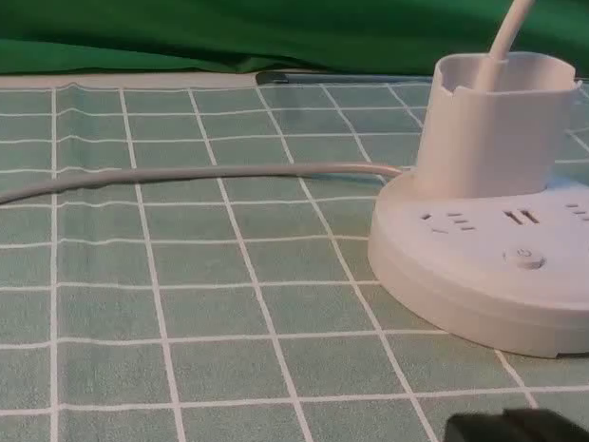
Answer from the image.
**Question:** does the camera sit more than 700mm from the point at (541, 136)
(yes/no)
**Answer:** no

**Question:** Tell me the distance from the viewpoint to the point at (76, 410). In millimetres, please.
**Answer:** 324mm

**Question:** Which is nearer to the camera, would you say: the point at (54, 14) or the point at (403, 430)?
**Answer:** the point at (403, 430)

**Question:** i need the depth for the point at (222, 247)
In millimetres, please.
**Answer:** 436mm

**Question:** Tell me the distance between the camera and the point at (532, 434). In millimetres, please.
**Answer:** 111mm

**Question:** Would you say the point at (201, 352) sits under 800mm away from the camera? (yes/no)
**Answer:** yes

**Question:** Report the point-to-point distance between the point at (541, 136) and the point at (201, 352). In millimetres, please.
**Answer:** 198mm

